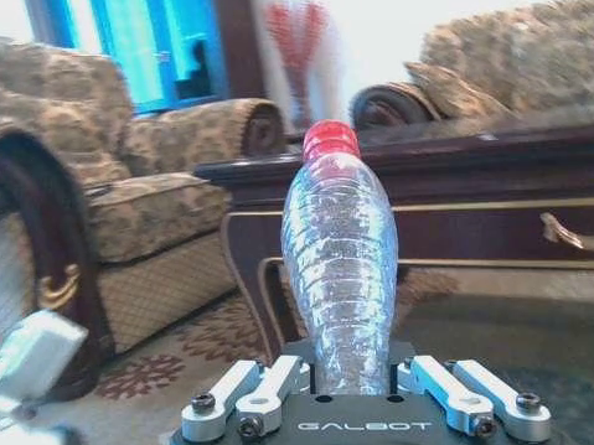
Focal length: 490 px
Give the depth of point (71, 275) relative to the camera. Tell me briefly.
From the lens, point (71, 275) is about 116.5 cm away.
Is point (1, 434) nearer the camera than point (168, 412), or is it the reverse? Use a full sentence.
In this photo, of point (1, 434) and point (168, 412), the one closer to the camera is point (1, 434).
Compare the depth of point (221, 0) and point (30, 339); which is closer to the camera? Tell me briefly.
Depth-wise, of point (221, 0) and point (30, 339), the nearer is point (30, 339).
Which object lies further away from the lens, point (520, 104) or point (161, 6)? Use a full sentence.
Between point (520, 104) and point (161, 6), the greater distance from the camera belongs to point (161, 6).
